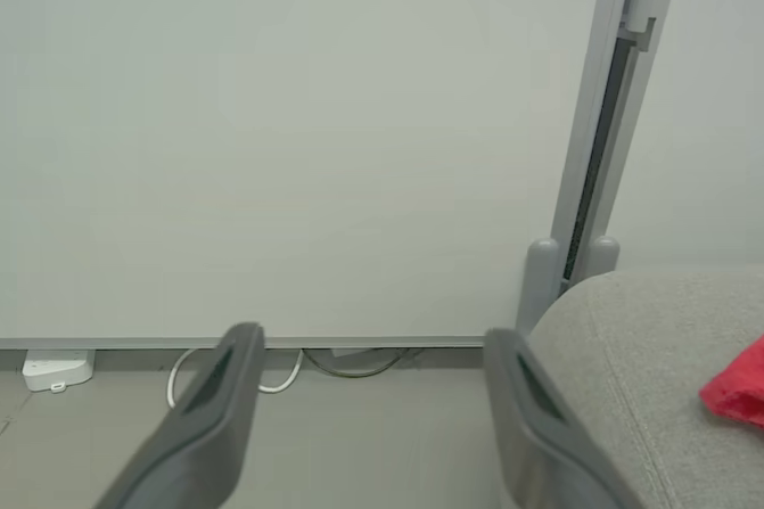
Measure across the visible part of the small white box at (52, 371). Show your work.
Physical span: about 9.9 cm
Endpoints: (22, 371), (92, 371)
Apparent span = 92 - 22 = 70 px
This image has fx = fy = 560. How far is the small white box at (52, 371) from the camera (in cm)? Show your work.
Depth = focal length * physical span / apparent span = 560 * 9.9 / 70 = 79.2 cm
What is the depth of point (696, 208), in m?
0.695
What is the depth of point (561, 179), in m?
0.673
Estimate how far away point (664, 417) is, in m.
0.320
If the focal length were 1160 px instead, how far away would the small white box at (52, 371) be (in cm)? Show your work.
Depth = focal length * physical span / apparent span = 1160 * 9.9 / 70 = 164.1 cm
